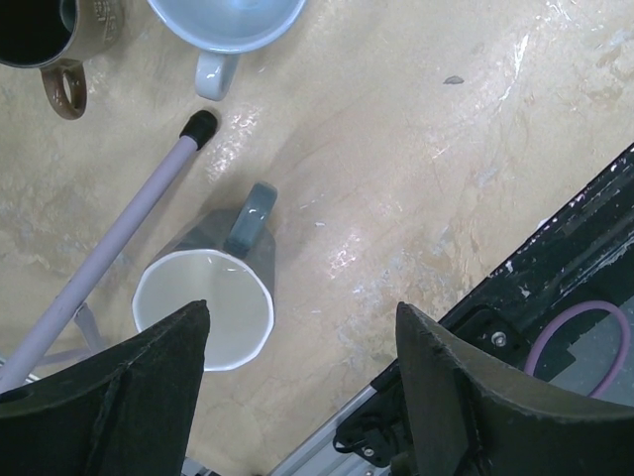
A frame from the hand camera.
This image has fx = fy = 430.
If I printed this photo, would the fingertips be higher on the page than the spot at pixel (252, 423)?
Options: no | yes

yes

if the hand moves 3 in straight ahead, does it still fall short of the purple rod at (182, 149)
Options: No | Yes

Yes

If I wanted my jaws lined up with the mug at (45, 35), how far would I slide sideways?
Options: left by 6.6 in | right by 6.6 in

left by 6.6 in

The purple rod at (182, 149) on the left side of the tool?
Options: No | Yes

Yes

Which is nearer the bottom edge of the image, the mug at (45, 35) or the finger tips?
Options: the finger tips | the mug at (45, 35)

the finger tips

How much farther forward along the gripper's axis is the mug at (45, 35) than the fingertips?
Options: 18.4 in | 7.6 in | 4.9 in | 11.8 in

7.6 in

